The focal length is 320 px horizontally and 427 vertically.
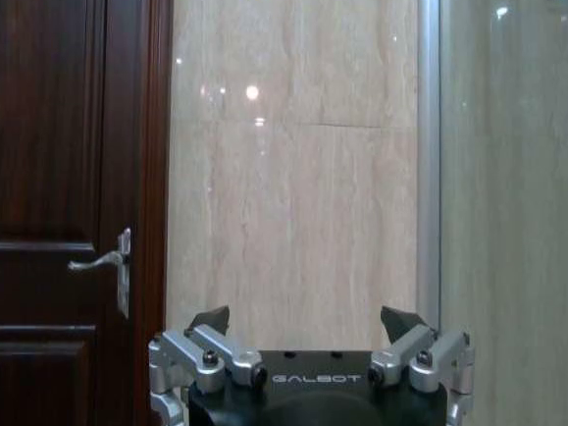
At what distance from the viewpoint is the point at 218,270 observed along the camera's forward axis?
2.082 feet

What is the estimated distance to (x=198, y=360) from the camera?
0.422ft

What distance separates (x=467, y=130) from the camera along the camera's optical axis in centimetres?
63.5

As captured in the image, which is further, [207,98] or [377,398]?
[207,98]

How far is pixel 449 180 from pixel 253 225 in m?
0.39

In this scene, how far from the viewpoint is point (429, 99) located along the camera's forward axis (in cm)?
63.7

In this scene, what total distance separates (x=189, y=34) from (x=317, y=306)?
19.27 inches

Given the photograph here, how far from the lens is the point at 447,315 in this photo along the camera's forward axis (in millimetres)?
599

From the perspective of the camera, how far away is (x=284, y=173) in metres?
0.64

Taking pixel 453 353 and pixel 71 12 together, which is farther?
pixel 71 12

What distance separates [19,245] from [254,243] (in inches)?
21.43

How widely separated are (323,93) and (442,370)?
569 mm

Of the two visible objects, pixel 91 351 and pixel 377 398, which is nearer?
pixel 377 398

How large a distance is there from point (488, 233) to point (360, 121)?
319 mm

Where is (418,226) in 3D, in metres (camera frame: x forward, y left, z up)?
(0.644, -0.277, -0.020)

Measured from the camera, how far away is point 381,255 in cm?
64.7

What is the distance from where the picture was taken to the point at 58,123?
725 millimetres

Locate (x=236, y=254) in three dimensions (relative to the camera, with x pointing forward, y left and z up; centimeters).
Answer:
(63.7, 9.4, -6.2)

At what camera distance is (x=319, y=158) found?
647mm

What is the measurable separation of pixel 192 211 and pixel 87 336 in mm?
347

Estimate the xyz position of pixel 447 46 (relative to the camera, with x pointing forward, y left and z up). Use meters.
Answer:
(0.629, -0.333, 0.254)
